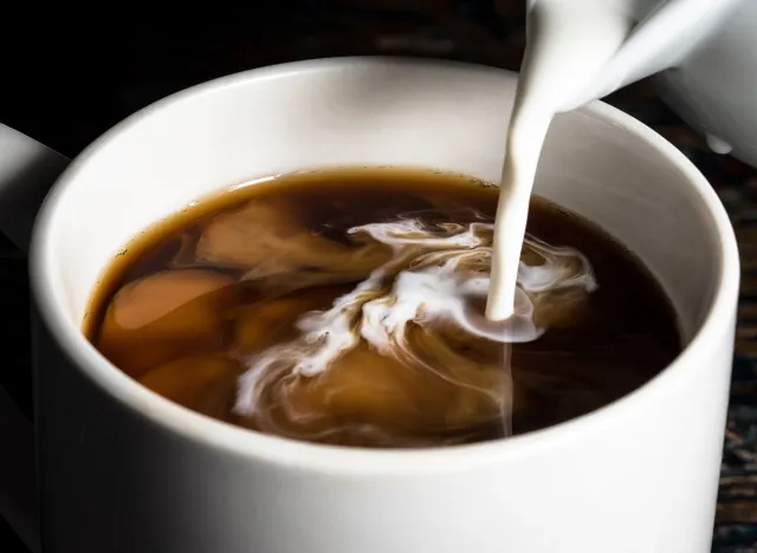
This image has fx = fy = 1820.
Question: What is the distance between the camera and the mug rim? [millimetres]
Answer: 193 millimeters

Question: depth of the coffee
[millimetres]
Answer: 256 millimeters

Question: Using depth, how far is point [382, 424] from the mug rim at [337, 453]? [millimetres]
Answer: 35 millimeters

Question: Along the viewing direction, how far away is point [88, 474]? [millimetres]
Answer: 208 millimeters

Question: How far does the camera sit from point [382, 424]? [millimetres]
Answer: 227 millimeters

